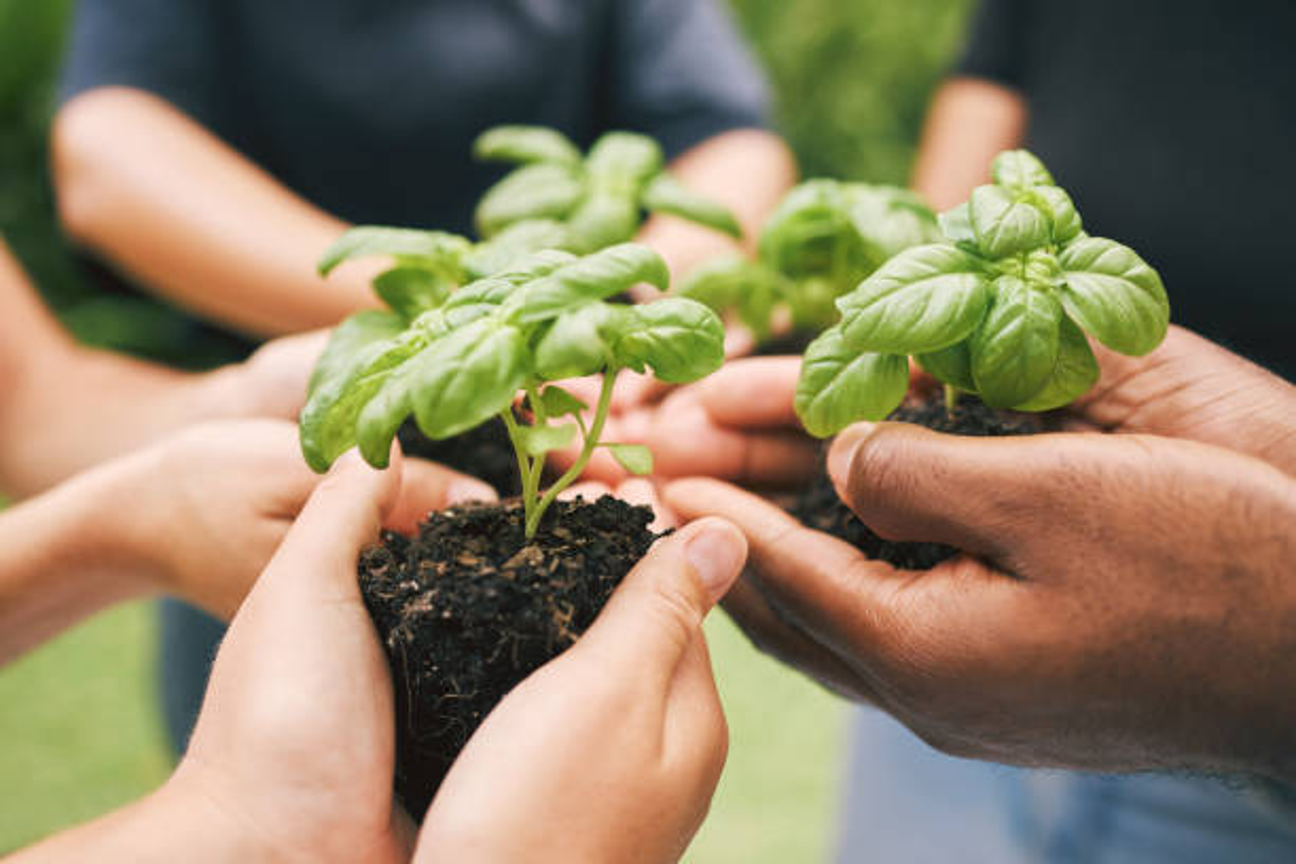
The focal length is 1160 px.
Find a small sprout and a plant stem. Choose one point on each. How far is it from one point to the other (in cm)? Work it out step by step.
Small sprout: at (509, 363), depth ≈ 28.6 cm
Plant stem: at (581, 458), depth ≈ 33.3 cm
Difference across the image ≈ 2.9 cm
Depth difference = 33.3 - 28.6 = 4.7 cm
Distance = √(difference across the image² + depth difference²) = √(2.9² + 4.7²) = 5.5 cm
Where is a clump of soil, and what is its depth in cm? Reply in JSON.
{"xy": [483, 615], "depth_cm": 30.5}
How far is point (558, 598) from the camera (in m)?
0.311
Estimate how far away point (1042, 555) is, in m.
0.320
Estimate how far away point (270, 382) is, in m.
0.450
